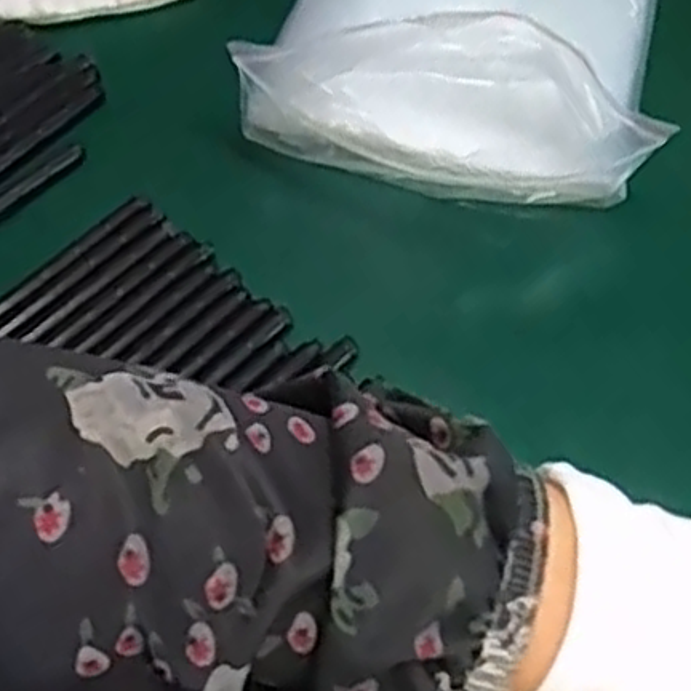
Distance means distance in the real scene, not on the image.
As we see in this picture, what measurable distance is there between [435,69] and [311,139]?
5.3 centimetres

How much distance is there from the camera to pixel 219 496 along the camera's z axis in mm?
202

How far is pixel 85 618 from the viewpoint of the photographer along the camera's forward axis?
192 mm

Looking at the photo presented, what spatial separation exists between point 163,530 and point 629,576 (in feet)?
0.347

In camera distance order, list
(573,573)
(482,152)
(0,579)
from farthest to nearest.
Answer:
(482,152) → (573,573) → (0,579)

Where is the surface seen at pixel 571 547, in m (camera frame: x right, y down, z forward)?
(0.049, 0.044, 0.228)

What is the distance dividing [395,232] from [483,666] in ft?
0.633

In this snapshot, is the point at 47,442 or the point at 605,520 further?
the point at 605,520

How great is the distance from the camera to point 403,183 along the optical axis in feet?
1.222

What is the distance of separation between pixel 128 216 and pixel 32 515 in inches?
7.49

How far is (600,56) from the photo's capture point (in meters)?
0.388

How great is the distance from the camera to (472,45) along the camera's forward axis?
0.353 m

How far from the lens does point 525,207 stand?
360 millimetres

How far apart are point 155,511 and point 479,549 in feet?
0.210

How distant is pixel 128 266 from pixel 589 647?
0.654 feet

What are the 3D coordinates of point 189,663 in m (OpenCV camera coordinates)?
(-0.030, 0.061, 0.201)

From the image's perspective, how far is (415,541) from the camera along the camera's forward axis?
20.6cm

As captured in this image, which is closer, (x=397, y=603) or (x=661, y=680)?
(x=397, y=603)

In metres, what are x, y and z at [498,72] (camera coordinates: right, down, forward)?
(0.053, -0.094, 0.354)

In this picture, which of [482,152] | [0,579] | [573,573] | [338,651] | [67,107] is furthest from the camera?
[67,107]

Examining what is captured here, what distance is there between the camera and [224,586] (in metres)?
0.200

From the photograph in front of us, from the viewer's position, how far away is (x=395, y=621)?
0.203 m

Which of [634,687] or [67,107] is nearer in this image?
[634,687]
